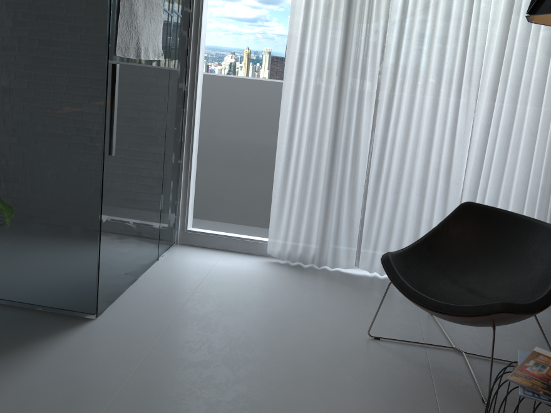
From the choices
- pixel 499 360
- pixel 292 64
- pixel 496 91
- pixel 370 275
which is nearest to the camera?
pixel 499 360

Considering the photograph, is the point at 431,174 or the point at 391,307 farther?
the point at 431,174

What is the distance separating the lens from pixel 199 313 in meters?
3.02

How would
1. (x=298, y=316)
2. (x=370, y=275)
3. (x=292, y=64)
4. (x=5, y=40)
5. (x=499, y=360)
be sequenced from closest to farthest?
1. (x=5, y=40)
2. (x=499, y=360)
3. (x=298, y=316)
4. (x=292, y=64)
5. (x=370, y=275)

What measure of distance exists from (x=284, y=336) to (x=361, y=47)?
1826 mm

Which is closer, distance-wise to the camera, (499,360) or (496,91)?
(499,360)

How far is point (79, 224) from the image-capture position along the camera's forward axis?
9.01 feet

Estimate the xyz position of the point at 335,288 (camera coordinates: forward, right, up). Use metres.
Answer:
(3.50, 0.37, -0.51)

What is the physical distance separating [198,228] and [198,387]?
1.75 m

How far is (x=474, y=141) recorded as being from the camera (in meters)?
3.44

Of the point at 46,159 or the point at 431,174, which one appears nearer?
the point at 46,159

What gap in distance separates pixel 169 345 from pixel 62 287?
2.10ft

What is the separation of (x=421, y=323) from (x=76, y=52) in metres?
2.29

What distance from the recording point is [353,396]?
2.42m

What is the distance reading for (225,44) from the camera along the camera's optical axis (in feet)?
12.0

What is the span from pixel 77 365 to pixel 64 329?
0.33m

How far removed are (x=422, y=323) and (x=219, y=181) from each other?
1654 mm

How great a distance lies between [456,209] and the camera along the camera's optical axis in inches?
121

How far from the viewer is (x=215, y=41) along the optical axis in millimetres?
3657

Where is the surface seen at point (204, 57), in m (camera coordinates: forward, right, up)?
(3.70, -0.48, 1.01)

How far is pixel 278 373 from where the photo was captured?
2540mm

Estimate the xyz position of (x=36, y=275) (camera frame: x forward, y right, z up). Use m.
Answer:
(2.85, -1.20, -0.34)

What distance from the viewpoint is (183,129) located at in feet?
12.3
